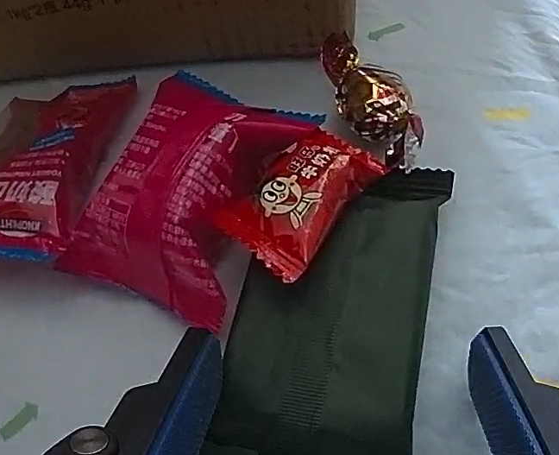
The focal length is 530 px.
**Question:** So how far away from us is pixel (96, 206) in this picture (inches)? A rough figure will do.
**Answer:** It's about 5 inches away.

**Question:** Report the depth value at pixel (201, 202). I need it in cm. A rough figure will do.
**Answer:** Roughly 13 centimetres from the viewpoint.

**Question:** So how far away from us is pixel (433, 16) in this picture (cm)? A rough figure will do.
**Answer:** The camera is 19 centimetres from pixel (433, 16).

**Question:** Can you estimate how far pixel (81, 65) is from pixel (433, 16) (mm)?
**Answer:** It comes to 142 millimetres.

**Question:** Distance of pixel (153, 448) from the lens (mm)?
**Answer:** About 81 millimetres from the camera.

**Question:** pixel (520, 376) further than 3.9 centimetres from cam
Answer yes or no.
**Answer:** yes

